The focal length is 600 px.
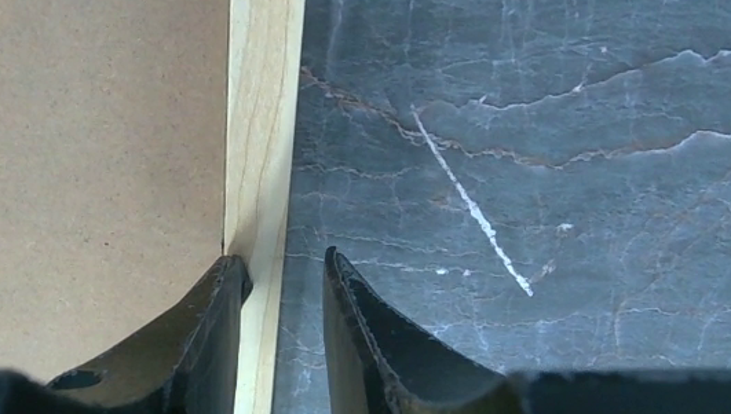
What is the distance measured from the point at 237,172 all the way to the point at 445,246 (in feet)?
0.21

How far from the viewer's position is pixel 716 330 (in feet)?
0.63

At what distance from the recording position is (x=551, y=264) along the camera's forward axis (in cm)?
17.6

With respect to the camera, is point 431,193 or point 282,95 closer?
point 282,95

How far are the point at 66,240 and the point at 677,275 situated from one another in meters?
0.17

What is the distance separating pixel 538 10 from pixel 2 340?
175 millimetres

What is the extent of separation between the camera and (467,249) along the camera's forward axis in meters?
0.17

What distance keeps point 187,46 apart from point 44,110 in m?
0.04

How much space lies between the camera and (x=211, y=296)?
106mm

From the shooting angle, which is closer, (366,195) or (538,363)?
(366,195)

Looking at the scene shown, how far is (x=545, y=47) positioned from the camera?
14.4 cm

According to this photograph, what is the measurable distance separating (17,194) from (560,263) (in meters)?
0.15

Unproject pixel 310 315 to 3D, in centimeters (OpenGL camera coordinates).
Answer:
(-1.7, -3.3, -17.9)

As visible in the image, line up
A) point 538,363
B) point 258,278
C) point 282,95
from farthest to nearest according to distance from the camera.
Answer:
point 538,363 > point 258,278 > point 282,95

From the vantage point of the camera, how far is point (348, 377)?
8.8 centimetres

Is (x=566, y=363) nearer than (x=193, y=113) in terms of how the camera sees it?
No

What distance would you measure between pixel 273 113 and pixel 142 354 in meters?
0.07

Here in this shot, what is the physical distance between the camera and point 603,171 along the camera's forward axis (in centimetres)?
16.1

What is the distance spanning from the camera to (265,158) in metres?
0.14

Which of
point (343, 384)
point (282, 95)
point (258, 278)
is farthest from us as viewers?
point (258, 278)

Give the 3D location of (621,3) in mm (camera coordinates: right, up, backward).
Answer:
(56, 46, -140)

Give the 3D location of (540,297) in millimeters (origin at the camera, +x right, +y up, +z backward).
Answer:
(50, -26, -181)

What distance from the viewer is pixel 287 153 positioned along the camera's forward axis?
5.44 inches
